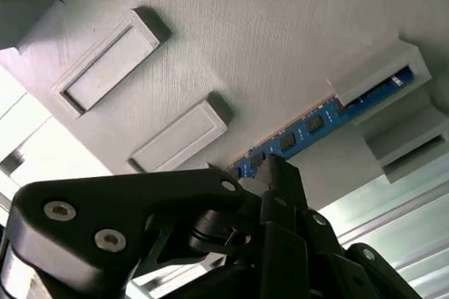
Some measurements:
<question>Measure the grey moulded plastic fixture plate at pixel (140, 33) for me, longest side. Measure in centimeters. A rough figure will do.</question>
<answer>6</answer>
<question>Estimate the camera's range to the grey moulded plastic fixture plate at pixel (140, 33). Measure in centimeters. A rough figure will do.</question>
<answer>15</answer>
